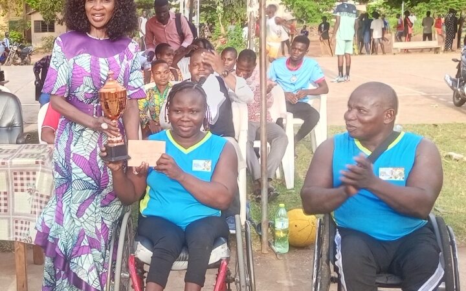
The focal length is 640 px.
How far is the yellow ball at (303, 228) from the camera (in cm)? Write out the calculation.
Edges: (301, 208), (301, 247)
Physical span ≈ 28.9 cm
Apparent span = 247 - 208 = 39 px
Distance = focal length · physical span / apparent span = 640 · 28.9 / 39 = 474.3 cm
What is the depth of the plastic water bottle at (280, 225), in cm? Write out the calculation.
Edges: (281, 203), (281, 253)
Physical span ≈ 36.5 cm
Apparent span = 253 - 203 = 50 px
Distance = focal length · physical span / apparent span = 640 · 36.5 / 50 = 467.2 cm
